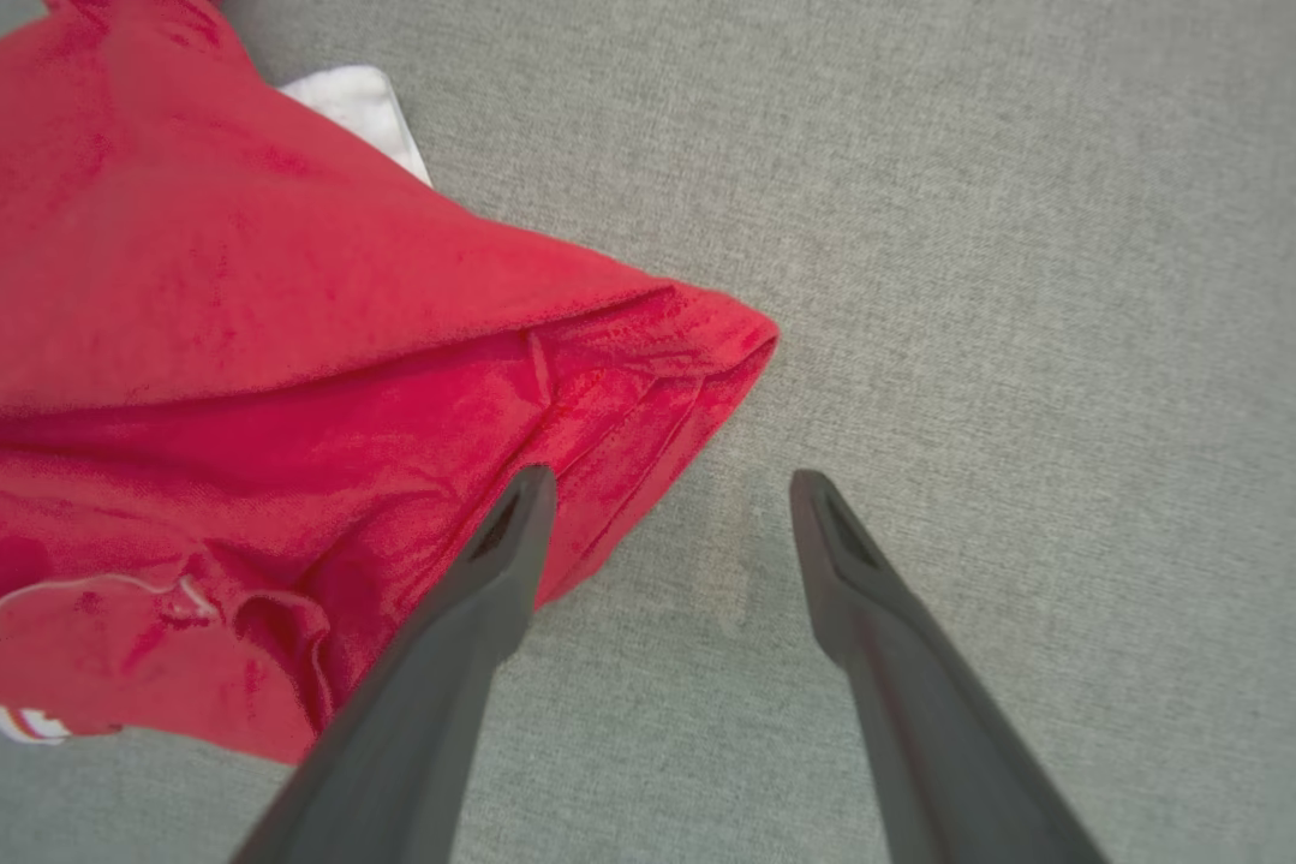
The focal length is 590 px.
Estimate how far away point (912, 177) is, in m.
0.161
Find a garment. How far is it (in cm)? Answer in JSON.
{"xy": [183, 335], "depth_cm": 12.7}
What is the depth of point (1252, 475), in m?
0.164
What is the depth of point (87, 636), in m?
0.128
